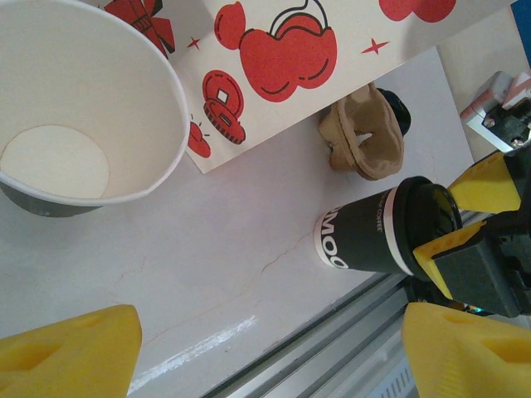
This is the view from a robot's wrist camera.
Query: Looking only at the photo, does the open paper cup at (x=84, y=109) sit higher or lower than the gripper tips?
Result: Higher
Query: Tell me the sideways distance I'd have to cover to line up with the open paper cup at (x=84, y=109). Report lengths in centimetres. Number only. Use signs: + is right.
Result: -11.3
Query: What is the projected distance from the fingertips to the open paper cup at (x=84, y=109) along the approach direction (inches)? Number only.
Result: 5.1
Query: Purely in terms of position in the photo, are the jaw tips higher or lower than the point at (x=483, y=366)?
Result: Higher
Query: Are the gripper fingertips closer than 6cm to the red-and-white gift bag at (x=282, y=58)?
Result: No
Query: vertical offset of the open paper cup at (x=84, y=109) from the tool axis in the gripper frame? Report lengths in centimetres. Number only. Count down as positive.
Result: -3.6
